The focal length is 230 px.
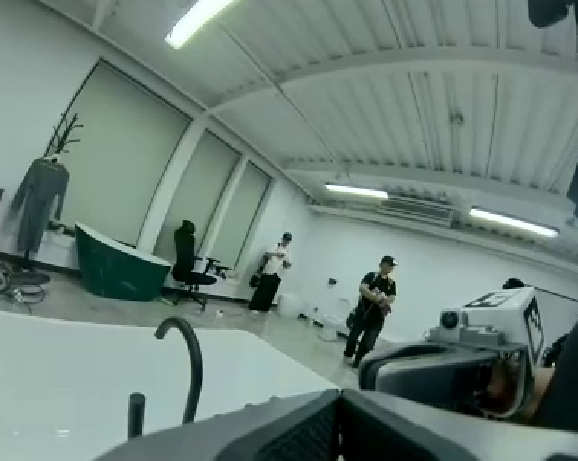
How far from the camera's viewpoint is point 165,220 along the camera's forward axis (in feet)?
10.864

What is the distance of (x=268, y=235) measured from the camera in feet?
15.001

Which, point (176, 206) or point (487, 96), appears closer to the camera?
point (487, 96)

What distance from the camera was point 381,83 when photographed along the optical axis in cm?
185.8

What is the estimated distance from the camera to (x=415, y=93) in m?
1.749

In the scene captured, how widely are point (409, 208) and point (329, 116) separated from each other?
1860 mm

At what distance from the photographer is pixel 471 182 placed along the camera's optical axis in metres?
2.240

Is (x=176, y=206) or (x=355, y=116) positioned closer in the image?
(x=355, y=116)

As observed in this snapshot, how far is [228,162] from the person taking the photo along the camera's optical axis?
3.893 m

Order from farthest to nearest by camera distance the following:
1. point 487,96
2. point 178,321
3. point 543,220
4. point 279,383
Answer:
point 543,220 → point 487,96 → point 279,383 → point 178,321

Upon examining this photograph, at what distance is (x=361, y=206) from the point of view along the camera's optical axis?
4.464 m

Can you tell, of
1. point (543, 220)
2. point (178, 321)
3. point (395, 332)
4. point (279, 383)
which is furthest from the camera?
point (395, 332)

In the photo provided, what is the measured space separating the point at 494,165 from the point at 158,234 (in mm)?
4232

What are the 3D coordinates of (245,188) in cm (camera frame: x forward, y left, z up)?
(420.0, 77.0, 74.4)

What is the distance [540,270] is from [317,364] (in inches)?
154.52

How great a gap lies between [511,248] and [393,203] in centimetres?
211.3

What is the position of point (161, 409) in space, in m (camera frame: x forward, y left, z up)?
(0.813, 0.623, -0.757)

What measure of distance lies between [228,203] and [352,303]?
112.45 inches

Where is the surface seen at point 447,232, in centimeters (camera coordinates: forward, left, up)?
(329.3, -260.4, 5.7)

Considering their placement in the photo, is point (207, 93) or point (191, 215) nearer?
point (207, 93)

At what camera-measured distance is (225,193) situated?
12.768ft

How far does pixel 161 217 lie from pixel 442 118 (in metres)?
3.522

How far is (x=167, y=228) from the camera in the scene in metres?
3.333
